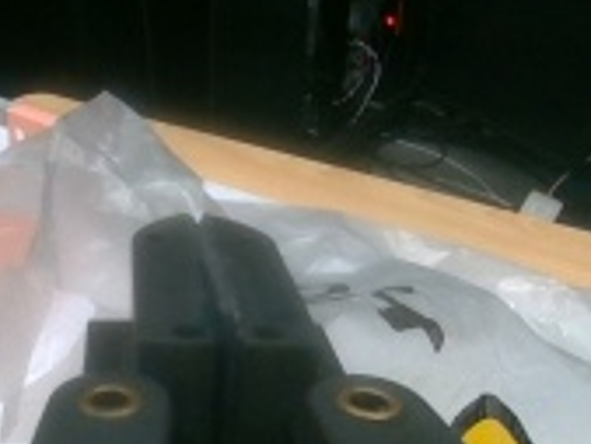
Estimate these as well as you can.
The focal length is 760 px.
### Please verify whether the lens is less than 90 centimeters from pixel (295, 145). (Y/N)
N.

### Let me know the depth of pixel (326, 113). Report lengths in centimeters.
200.5 centimeters.

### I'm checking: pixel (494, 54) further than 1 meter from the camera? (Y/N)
Y.

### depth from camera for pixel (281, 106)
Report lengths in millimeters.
1813 millimeters.

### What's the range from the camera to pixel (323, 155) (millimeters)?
1973 millimeters.

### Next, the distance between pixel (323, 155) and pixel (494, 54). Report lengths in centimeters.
46.3 centimeters.

